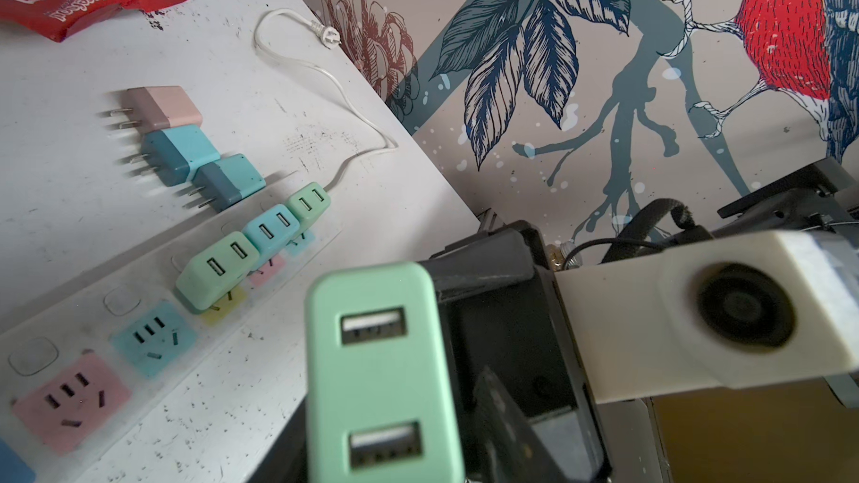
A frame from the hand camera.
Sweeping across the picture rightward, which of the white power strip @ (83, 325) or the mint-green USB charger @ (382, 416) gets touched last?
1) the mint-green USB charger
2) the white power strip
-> 1
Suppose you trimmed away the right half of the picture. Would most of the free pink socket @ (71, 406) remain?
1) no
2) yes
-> 2
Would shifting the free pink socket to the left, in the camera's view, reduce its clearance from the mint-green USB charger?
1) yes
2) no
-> 2
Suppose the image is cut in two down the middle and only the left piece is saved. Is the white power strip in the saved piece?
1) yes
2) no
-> 1
